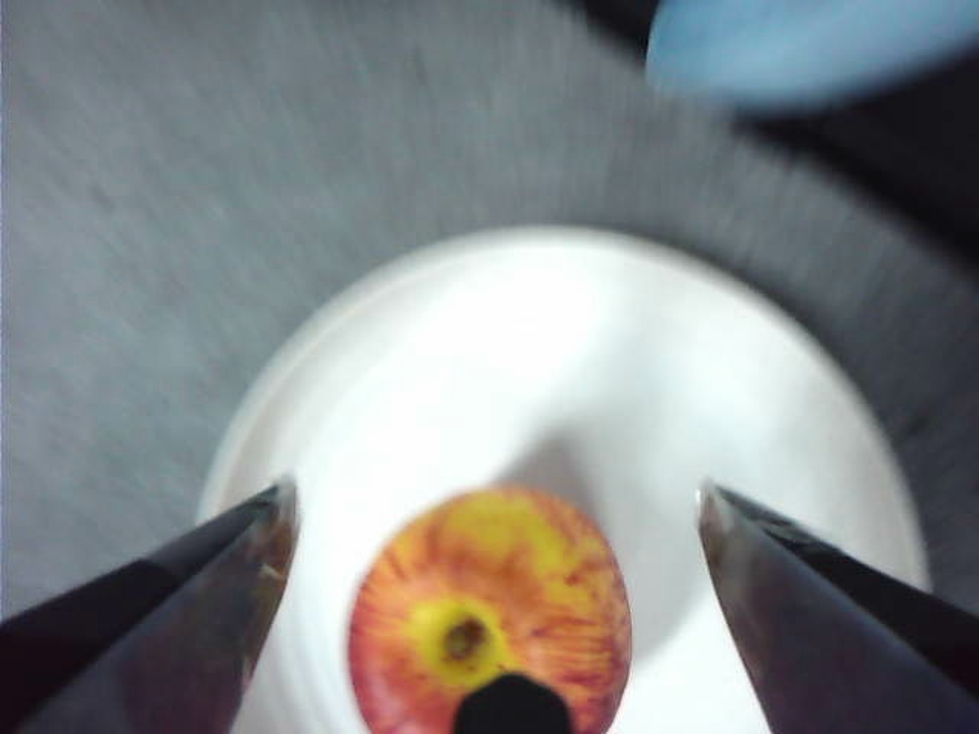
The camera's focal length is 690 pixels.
Ignoring sideways offset, the plate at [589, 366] is ahead of the fingertips along the gripper's pointing direction by 3.2 inches.
For the fingertips to be even with the apple, the arm must advance 0.2 inches.
Centering the claw on the apple means moving it 0.0 inches to the right and 0.9 inches down.
The lateral correction needed for the plate is to the right.
